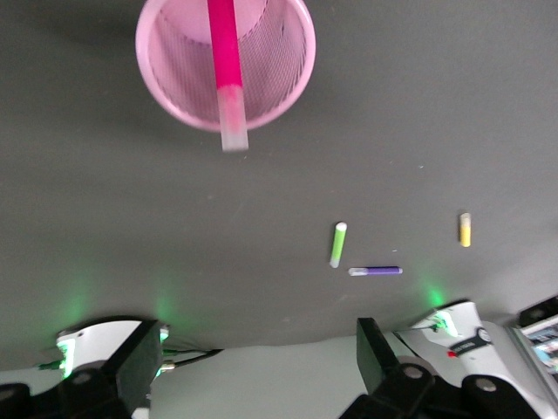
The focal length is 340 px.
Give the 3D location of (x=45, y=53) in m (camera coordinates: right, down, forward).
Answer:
(-0.165, -0.112, 0.235)

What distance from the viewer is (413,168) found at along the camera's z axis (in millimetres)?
444

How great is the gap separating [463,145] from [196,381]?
79.3 centimetres

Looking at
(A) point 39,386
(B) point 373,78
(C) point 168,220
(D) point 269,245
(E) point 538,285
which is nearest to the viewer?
(B) point 373,78

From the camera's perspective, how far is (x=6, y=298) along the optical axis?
46.5 centimetres

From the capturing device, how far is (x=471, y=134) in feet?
1.361

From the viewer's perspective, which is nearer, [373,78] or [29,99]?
[29,99]

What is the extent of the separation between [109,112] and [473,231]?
2.136 ft

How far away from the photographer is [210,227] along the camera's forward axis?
1.453 feet

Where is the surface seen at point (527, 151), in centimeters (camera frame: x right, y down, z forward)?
(34.8, -8.7, 47.3)

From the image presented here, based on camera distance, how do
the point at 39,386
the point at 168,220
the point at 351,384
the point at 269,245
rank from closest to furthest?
1. the point at 168,220
2. the point at 269,245
3. the point at 39,386
4. the point at 351,384

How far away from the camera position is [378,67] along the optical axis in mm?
306

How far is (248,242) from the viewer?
1.622 ft

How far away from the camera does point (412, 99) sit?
34.7 centimetres

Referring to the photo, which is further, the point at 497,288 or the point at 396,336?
the point at 396,336

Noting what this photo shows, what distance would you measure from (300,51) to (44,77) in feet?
0.642

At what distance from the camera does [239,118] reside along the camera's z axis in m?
0.195

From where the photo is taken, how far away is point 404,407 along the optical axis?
0.282 feet

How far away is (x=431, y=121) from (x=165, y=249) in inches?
14.55

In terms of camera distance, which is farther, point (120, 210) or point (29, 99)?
point (120, 210)

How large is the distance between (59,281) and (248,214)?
0.917 feet

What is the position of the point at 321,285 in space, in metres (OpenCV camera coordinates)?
(0.081, 0.149, 0.695)

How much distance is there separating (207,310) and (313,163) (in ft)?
1.336
